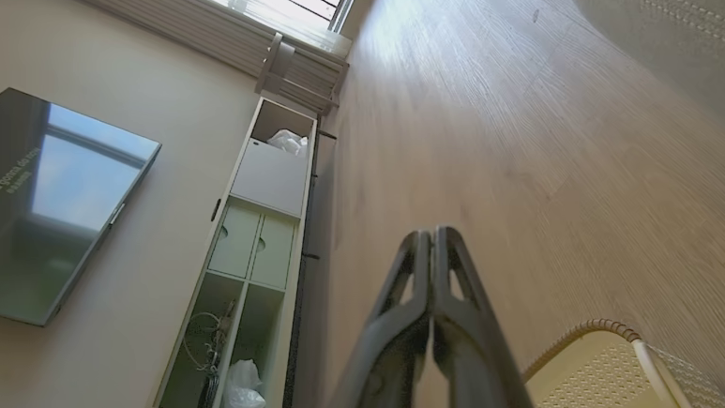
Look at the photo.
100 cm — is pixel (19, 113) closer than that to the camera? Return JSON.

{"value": false}

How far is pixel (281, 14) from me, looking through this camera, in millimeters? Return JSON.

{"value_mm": 3426}

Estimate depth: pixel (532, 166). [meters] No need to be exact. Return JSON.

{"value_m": 0.88}

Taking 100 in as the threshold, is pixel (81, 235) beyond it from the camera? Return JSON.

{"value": false}

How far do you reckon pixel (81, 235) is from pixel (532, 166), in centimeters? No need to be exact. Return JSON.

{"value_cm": 171}

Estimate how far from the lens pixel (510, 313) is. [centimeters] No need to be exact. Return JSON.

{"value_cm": 81}

